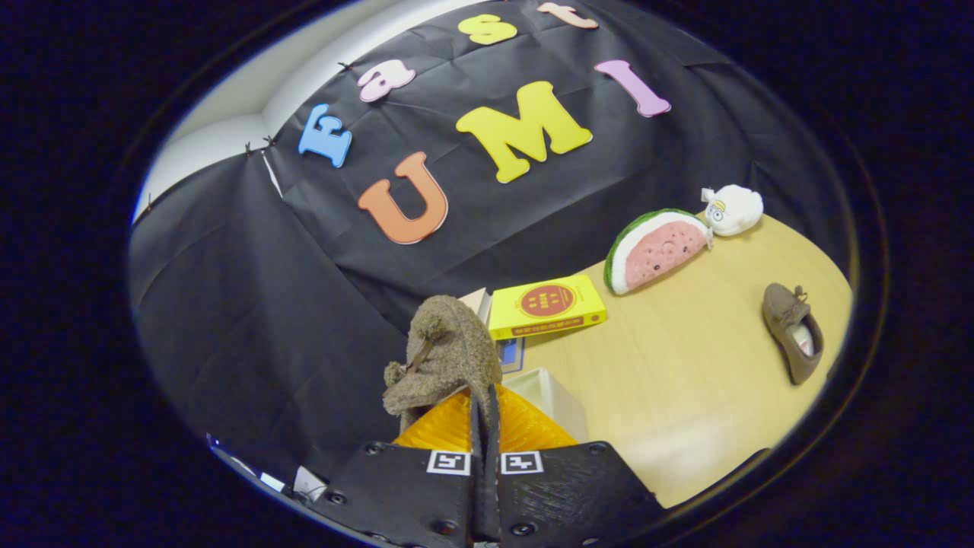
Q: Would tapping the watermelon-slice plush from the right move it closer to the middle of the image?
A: yes
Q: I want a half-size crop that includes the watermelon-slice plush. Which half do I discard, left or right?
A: left
